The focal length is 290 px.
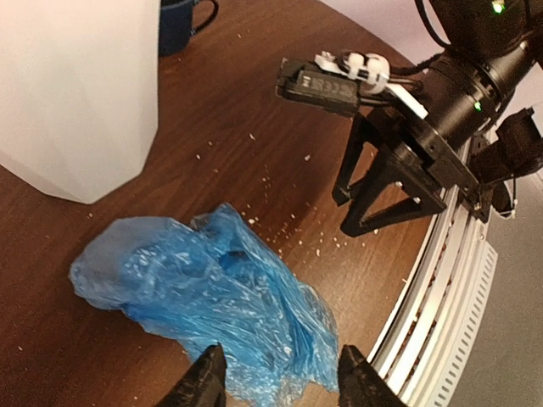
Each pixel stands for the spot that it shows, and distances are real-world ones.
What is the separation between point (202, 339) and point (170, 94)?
0.283 m

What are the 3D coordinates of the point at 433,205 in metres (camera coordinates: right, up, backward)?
(0.109, 0.004, -0.182)

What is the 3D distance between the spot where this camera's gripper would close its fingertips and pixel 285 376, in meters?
0.133

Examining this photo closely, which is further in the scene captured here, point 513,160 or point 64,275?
point 513,160

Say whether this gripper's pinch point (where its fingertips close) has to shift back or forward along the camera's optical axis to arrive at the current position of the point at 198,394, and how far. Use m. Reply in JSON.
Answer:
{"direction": "back", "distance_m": 0.031}

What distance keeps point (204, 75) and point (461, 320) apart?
1.543 feet

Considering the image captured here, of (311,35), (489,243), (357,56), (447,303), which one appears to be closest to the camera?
(357,56)

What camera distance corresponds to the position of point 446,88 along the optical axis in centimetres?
15.4

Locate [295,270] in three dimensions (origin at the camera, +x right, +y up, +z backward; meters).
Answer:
(0.017, -0.059, -0.280)

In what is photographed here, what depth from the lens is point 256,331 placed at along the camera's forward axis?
191 millimetres

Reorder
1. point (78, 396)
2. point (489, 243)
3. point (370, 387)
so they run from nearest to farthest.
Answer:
point (370, 387) < point (78, 396) < point (489, 243)

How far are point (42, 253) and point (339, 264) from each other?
312 millimetres

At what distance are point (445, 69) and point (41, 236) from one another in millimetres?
382

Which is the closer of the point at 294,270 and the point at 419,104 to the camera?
the point at 419,104

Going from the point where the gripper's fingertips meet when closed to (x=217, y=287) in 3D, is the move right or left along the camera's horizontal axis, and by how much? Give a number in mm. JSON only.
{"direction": "left", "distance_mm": 42}

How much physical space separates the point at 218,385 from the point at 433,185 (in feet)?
0.558

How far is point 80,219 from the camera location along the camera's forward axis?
24.1cm

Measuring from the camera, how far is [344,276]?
0.955ft

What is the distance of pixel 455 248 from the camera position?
344 mm

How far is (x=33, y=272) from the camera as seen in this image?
0.209m

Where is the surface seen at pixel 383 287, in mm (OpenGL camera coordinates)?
(117, -85, -298)

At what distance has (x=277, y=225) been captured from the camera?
29.2cm

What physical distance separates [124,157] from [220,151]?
4.26 inches

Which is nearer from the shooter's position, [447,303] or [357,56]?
[357,56]

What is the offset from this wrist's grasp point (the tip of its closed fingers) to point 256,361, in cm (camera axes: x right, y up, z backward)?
(-1.7, -5.5, -9.3)

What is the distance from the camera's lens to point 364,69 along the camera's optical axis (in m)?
0.148

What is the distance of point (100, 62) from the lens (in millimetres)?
128
